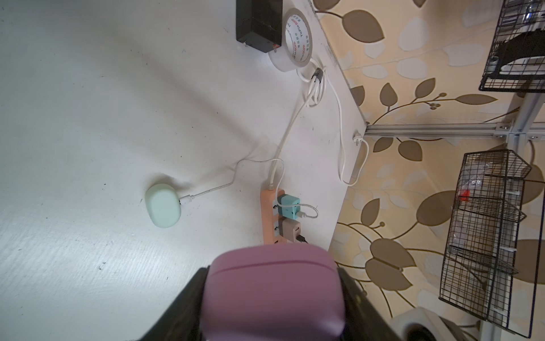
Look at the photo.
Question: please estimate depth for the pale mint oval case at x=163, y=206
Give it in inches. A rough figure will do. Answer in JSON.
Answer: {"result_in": 10}

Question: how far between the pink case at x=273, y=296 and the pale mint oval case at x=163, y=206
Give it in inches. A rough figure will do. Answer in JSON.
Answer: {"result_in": 10}

